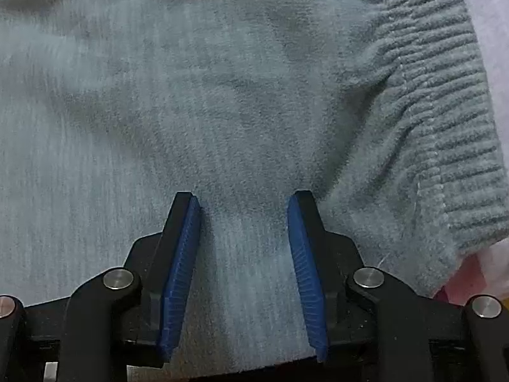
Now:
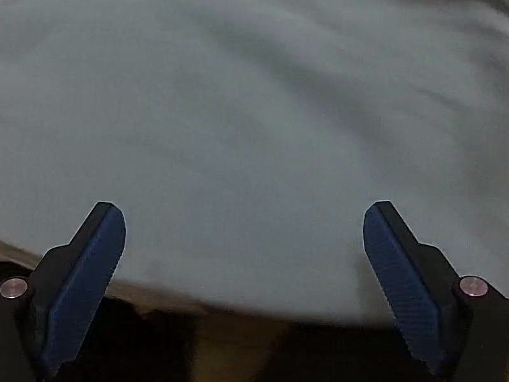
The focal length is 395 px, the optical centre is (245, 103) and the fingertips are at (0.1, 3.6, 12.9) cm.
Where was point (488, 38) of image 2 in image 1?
out of view
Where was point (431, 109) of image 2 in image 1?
[215, 100]
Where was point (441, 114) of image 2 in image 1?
[227, 102]
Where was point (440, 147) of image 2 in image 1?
[235, 145]
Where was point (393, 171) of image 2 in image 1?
[184, 185]
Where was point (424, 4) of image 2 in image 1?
out of view
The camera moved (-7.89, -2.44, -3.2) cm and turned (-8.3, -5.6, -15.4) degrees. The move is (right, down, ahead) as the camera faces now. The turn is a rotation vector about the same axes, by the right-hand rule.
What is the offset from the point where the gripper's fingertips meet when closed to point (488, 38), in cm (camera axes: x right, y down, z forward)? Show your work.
Same point in image 1: out of view, so can't triangulate
Depth ≈ 15.3 cm
Right of the camera ≈ 11.0 cm
Down from the camera ≈ -3.0 cm
From the fingertips = (right, down, depth) - fingertips = (11.0, -3.0, 15.3) - (0.1, 3.6, 12.9) = (10.9, -6.6, 2.4) cm
Between the fingers? no
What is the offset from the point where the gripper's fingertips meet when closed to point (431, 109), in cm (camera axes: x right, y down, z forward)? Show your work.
Same point in image 1: (215, 100)
Lens distortion: too large to triangulate
Depth ≈ 16.1 cm
Right of the camera ≈ 8.2 cm
Down from the camera ≈ 0.3 cm
From the fingertips = (right, down, depth) - fingertips = (8.2, 0.3, 16.1) - (0.1, 3.6, 12.9) = (8.1, -3.3, 3.2) cm
Between the fingers? no
